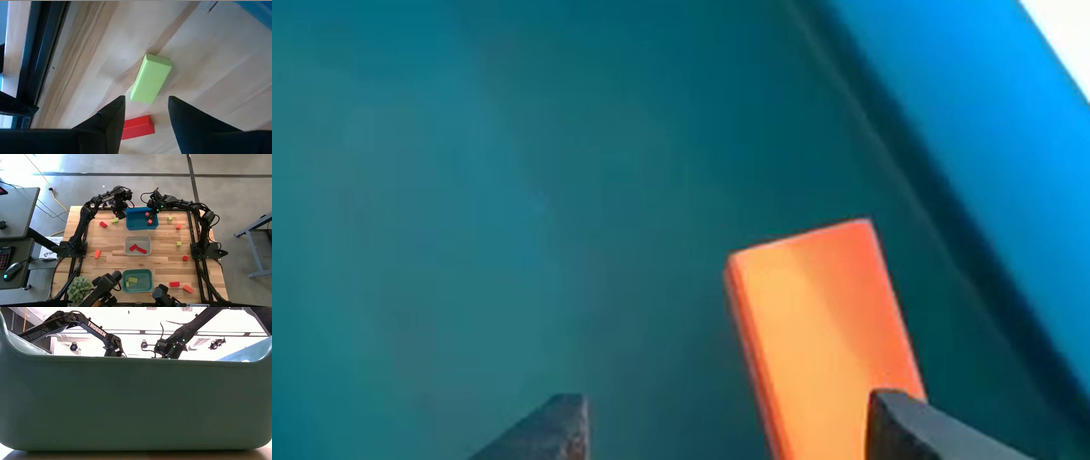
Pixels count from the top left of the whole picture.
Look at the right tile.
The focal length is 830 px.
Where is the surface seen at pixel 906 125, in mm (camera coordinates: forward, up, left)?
(197, 24, -52)

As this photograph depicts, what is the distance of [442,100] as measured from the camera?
206 mm

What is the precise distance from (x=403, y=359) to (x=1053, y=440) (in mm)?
151

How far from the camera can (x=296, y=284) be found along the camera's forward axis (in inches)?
7.75

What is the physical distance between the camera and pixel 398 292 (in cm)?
19.7

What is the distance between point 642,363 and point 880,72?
88mm

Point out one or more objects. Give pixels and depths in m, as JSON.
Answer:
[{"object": "blue bin", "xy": [283, 206], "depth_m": 0.201}, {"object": "orange bar", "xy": [816, 376], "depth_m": 0.156}]

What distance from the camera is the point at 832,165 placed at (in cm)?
20.3

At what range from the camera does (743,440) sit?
19.0 cm

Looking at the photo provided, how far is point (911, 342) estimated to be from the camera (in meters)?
0.194

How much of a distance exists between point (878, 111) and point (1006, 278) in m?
0.049

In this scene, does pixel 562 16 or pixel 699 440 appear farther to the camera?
pixel 562 16

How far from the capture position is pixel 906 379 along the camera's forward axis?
15.6cm

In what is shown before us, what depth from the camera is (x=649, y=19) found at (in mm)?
211

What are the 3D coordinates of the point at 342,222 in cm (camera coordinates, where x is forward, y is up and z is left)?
(20.0, 0.2, 8.3)
